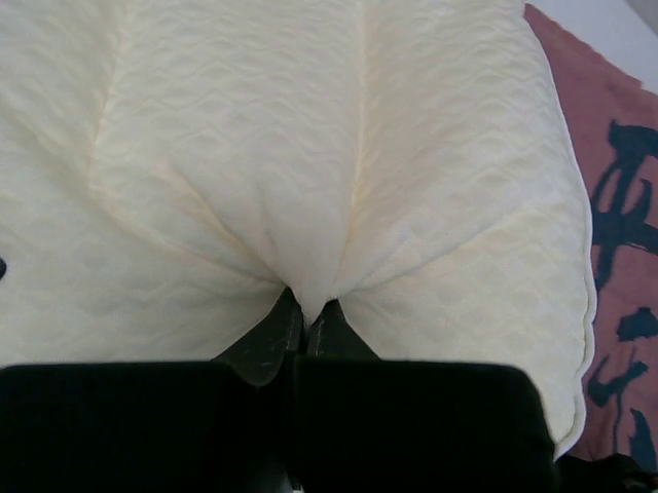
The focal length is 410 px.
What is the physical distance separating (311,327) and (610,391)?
554mm

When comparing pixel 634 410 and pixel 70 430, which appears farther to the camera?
pixel 634 410

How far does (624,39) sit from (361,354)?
594 millimetres

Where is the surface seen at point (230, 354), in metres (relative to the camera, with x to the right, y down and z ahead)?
(-0.020, 0.022, 0.084)

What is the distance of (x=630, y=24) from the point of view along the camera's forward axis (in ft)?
1.578

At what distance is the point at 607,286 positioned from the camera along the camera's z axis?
0.489 m

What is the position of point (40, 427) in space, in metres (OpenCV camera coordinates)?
(-0.022, 0.014, 0.031)

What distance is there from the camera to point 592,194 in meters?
0.477

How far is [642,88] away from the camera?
49.4 centimetres

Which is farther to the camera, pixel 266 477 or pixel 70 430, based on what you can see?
pixel 266 477

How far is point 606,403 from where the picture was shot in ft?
1.629

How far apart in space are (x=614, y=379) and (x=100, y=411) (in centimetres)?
61.8

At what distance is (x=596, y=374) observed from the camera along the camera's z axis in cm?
49.0

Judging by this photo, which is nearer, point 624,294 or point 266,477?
point 266,477

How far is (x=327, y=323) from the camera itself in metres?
0.105

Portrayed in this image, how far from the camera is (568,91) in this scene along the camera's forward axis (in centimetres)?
45.7

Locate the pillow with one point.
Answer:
(339, 154)

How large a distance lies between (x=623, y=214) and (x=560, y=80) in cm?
18.3
